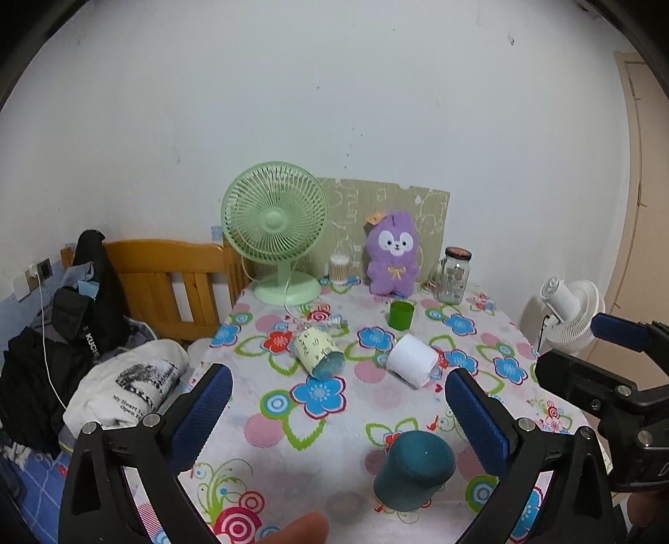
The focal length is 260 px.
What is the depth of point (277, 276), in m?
0.69
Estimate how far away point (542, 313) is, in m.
0.84
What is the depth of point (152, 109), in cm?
48.6
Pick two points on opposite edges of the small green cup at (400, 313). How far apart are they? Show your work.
True size ≈ 6.8 cm
Opposite edges: (397, 330), (403, 300)
Size in the image = √((403 − 397)² + (330 − 300)²) = 31 px
